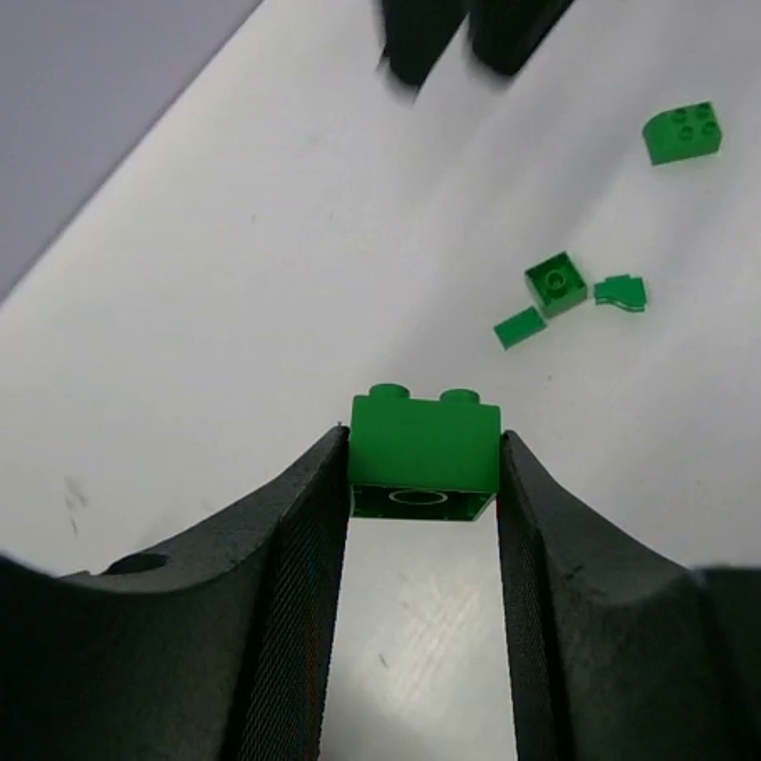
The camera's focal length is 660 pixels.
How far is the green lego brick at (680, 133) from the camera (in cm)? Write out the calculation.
Real size ≈ 5.0 cm
Edge pixels: (646, 141), (718, 125)
Size in pixels = √((718 - 646)² + (141 - 125)²) = 74 px
Distance = focal length · real size / size in pixels = 660 · 5.0 / 74 = 44.6 cm
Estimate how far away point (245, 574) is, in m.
0.072
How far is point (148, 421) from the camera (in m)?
0.478
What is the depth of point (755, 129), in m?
0.476
